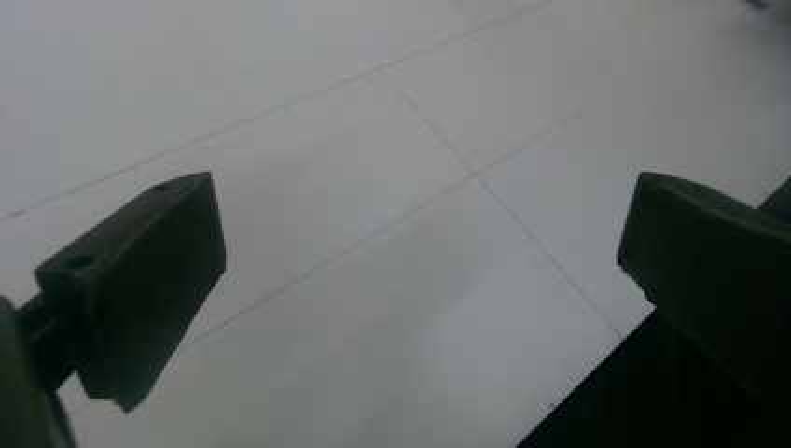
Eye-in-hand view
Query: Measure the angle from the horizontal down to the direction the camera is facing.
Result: 61°
